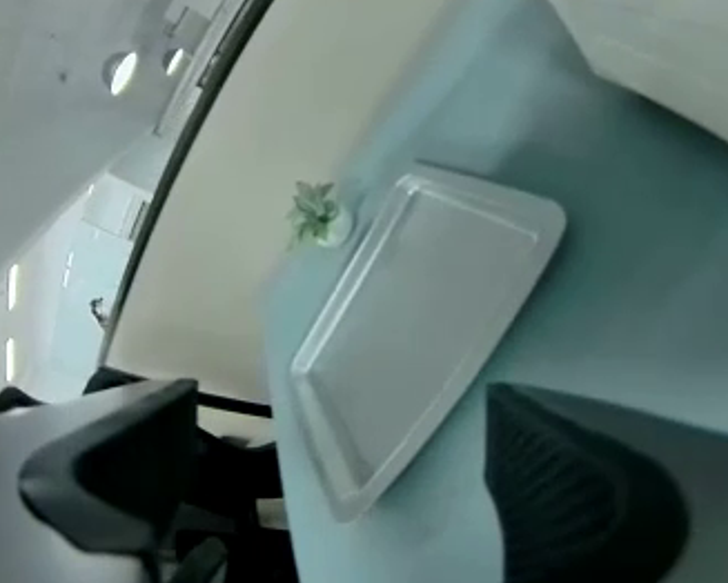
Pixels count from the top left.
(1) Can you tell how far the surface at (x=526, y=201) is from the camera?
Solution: About 9.1 in from the camera.
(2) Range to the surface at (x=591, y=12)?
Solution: That's 5.0 in.
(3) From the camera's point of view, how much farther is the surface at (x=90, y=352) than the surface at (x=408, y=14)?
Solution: Roughly 151.2 in.
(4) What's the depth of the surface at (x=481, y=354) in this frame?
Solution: The camera is 9.1 in from the surface at (x=481, y=354).
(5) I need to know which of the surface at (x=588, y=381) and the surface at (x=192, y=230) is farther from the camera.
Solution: The surface at (x=192, y=230) lies farther out.
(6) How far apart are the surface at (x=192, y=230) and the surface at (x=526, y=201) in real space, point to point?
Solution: It's about 20.6 in.
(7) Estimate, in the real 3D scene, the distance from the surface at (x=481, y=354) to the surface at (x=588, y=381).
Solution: They're about 2.8 in apart.
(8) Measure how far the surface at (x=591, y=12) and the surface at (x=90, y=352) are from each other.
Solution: I'd say 237.1 in.
